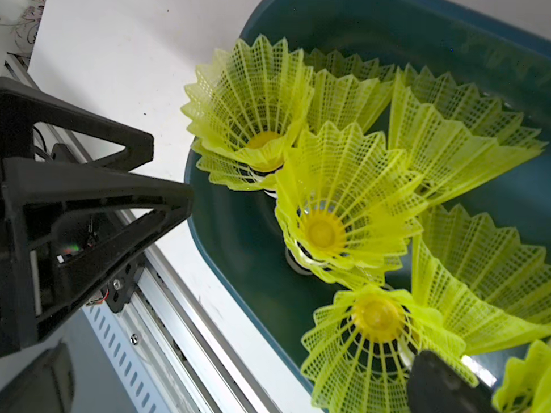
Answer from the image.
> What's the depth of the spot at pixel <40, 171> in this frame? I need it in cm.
12.2cm.
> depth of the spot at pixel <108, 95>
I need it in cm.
37.0cm.
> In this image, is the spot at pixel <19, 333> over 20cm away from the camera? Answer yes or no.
No.
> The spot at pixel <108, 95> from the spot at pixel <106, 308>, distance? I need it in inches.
8.1in.
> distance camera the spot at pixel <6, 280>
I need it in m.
0.120m.
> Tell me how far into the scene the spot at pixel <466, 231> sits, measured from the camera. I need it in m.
0.204m.
